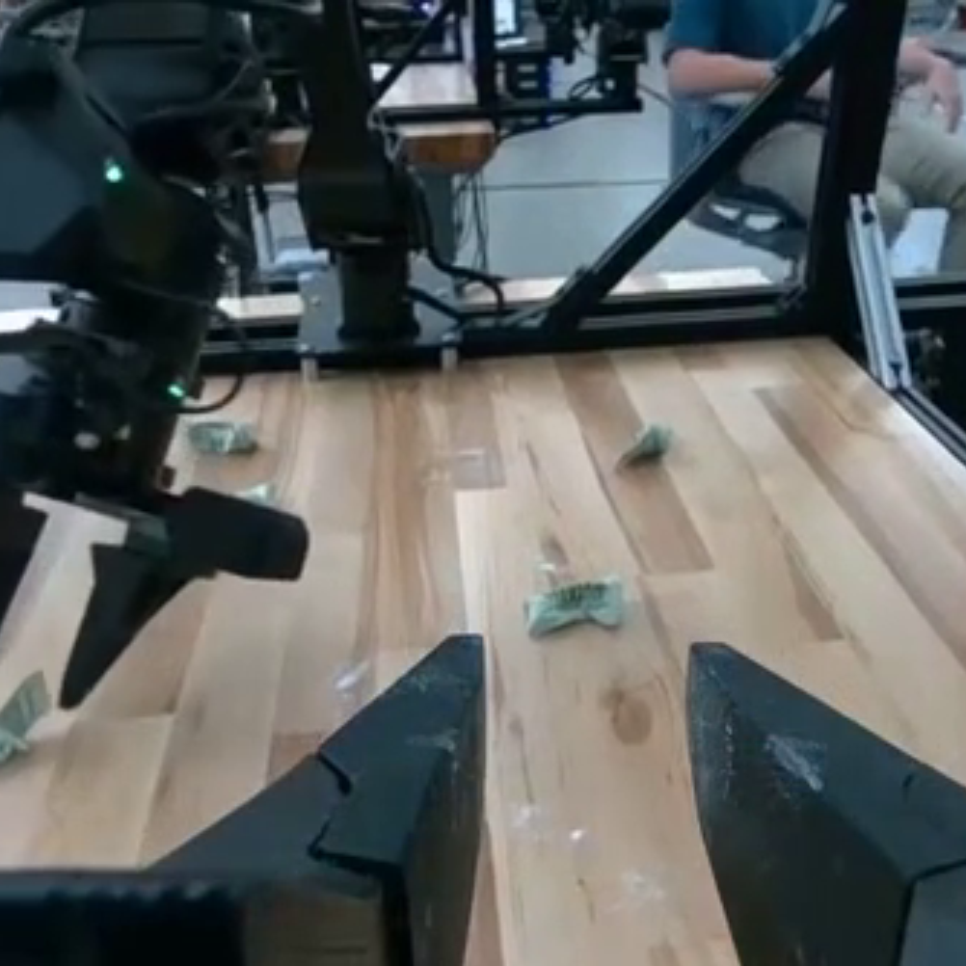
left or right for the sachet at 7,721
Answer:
I'd say left.
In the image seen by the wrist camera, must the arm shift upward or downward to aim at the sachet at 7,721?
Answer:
Move down in the image.
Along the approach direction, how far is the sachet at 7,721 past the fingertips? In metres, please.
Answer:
0.24 meters more.
